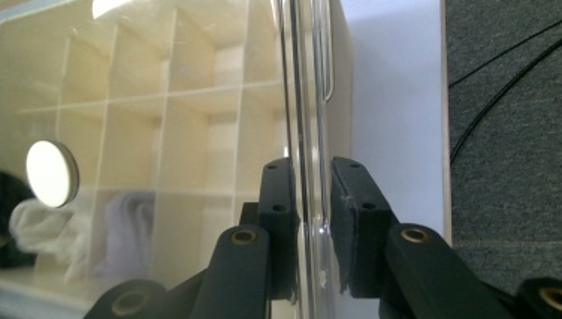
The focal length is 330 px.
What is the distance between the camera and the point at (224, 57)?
258 millimetres

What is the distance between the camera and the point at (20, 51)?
278 millimetres

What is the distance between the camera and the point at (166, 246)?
210 millimetres

